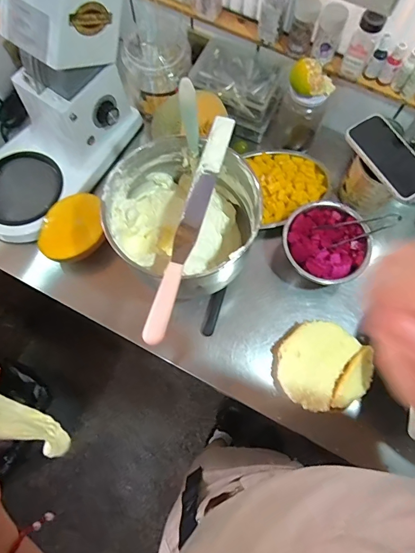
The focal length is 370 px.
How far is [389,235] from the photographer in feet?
2.588

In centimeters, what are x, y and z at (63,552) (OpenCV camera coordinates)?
(-44.8, 86.2, 116.1)

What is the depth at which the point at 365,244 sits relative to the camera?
2.188 ft

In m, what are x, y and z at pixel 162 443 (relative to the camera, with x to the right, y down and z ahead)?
(-0.161, 0.607, 1.348)

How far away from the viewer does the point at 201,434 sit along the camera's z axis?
1.345 meters

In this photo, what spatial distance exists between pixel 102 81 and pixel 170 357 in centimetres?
51.8

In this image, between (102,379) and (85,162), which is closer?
(85,162)

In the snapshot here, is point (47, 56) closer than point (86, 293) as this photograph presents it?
Yes

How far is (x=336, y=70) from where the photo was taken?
0.693 m

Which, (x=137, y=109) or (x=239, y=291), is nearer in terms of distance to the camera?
(x=239, y=291)

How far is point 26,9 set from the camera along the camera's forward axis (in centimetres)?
55.0

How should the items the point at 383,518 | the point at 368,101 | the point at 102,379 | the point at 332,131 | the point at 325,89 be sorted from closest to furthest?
the point at 383,518
the point at 325,89
the point at 368,101
the point at 332,131
the point at 102,379

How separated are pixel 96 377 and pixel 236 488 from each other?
1.065 meters

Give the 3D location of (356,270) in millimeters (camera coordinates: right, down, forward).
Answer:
(268, -10, 664)

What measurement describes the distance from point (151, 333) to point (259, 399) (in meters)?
0.291

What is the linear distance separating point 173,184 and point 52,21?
0.945ft

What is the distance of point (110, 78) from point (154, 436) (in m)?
1.161

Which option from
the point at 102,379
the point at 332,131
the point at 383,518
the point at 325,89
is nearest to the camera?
the point at 383,518

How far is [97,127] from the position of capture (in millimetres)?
729

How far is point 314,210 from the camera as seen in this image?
68.6 cm

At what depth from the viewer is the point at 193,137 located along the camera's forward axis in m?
0.551

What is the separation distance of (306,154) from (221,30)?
0.301 meters

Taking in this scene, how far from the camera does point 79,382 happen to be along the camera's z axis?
139.1 centimetres
